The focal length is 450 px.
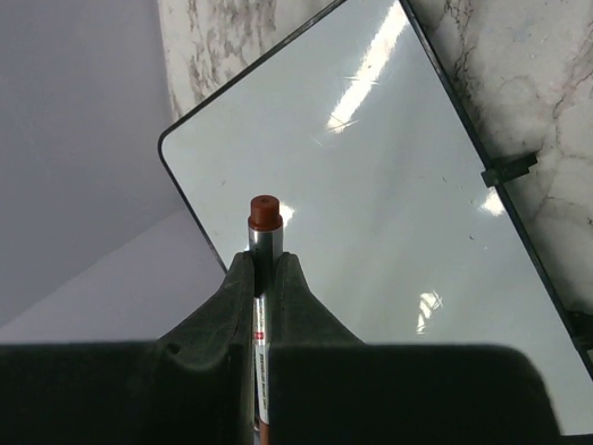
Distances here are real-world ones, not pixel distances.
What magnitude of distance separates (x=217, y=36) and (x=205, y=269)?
57.0cm

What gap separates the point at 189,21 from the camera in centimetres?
59.3

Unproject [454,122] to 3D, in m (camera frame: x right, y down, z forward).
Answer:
(0.121, -0.077, 0.340)

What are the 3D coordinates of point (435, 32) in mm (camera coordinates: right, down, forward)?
(108, -147, 339)

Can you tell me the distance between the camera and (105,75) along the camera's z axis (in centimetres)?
66.2

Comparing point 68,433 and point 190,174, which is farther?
point 190,174

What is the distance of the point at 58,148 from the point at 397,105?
568 mm

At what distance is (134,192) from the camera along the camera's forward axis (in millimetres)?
915

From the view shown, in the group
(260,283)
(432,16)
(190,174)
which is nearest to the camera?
(260,283)

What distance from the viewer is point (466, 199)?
0.357 metres

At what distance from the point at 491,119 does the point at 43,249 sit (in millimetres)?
802

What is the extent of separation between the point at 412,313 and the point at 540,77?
0.224 meters

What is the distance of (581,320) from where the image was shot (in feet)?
1.204

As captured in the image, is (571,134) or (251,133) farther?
(251,133)

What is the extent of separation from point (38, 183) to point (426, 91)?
63.6cm

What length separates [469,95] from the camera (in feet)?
1.144

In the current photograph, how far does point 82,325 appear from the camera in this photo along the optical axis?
90.8 cm

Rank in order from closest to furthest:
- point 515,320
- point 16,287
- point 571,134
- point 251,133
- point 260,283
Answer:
point 260,283, point 571,134, point 515,320, point 251,133, point 16,287

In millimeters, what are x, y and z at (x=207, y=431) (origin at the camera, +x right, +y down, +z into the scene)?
(-9, 21, 45)

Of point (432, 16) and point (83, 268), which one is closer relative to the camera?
point (432, 16)

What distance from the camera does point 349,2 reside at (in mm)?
343

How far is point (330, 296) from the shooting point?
452 mm

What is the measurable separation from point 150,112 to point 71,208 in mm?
229
